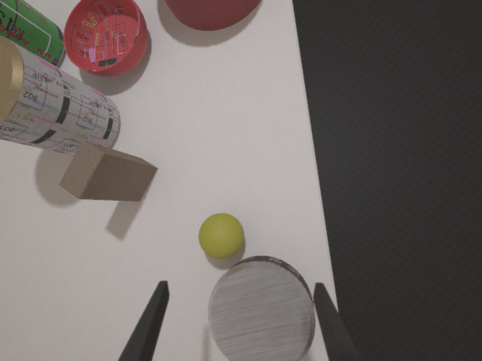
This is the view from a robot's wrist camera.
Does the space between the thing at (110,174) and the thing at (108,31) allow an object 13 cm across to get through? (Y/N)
N
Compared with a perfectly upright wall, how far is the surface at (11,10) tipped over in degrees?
0
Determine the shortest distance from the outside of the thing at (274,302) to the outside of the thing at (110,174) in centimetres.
11
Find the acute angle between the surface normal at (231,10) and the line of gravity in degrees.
90
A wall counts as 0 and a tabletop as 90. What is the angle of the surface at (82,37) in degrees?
24
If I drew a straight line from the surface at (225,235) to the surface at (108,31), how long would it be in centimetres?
26
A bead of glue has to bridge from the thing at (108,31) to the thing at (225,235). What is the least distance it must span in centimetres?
18
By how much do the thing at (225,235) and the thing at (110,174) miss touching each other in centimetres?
8
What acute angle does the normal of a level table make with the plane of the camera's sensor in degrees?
76
